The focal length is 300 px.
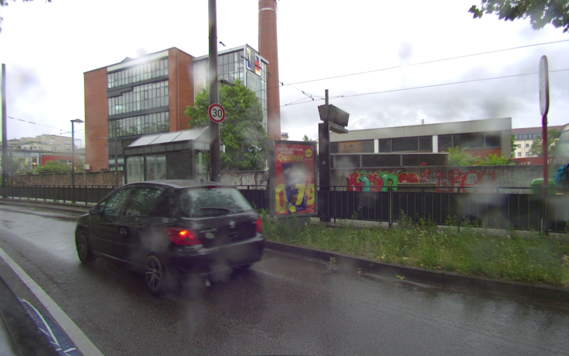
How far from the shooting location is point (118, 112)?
42824 mm

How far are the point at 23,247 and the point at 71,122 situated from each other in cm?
1144

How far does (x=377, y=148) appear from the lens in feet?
75.2

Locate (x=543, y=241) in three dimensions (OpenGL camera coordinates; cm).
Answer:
(473, -112, -531)

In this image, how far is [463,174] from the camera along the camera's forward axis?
50.7 ft

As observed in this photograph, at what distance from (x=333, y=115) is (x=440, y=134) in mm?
16035

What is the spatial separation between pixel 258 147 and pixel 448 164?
21705mm

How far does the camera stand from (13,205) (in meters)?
19.3

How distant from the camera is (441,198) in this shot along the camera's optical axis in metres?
6.63

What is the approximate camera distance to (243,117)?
106 feet

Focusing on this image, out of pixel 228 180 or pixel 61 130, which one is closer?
pixel 228 180

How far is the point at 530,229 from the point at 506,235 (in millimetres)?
400

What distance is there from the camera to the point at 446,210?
659 centimetres

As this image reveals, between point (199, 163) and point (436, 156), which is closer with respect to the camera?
point (199, 163)

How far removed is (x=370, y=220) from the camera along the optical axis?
7.36 metres

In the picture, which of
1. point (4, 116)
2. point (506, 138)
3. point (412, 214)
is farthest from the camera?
point (4, 116)

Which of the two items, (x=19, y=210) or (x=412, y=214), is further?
(x=19, y=210)

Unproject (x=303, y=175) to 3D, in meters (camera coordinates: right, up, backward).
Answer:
(0.59, 0.05, -7.51)

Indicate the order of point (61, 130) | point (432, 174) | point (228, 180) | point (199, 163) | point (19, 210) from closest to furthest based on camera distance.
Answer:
point (228, 180), point (199, 163), point (432, 174), point (19, 210), point (61, 130)

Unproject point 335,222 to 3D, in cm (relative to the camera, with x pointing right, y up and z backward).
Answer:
(144, -115, -772)

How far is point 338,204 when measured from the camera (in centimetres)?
777

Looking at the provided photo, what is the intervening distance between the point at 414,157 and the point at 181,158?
15.2 metres

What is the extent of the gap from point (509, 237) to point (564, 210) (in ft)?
3.53
